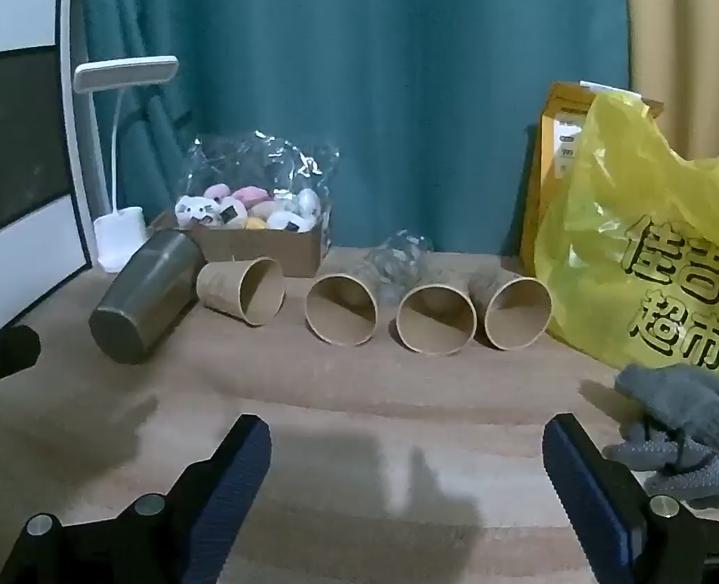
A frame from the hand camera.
(1) Tell me how far into the scene the table seen at (413, 578) sits, measured from the camera. I need it in cm. Digits only.
Solution: 20.7
(2) Do you think the surface at (326, 454) or the surface at (541, 378) is closer to the camera?
Solution: surface at (326, 454)
(3) Which of the surface at (203, 181) and the surface at (603, 95) is the camera farther from?
Solution: surface at (203, 181)
(4) Q: distance between the surface at (326, 454) and the table seen at (413, 578)? I need it in cm. Digits only.
Solution: 11.6
(5) Let me know the depth of the surface at (695, 442). I need it in cm. Digits only.
Solution: 22.1
(6) please estimate depth for the surface at (601, 387)
I need it in cm. Digits only.
Solution: 33.7
(7) Are the camera and the surface at (570, 196) separated by more than 70 cm? (Y/N)
Solution: N
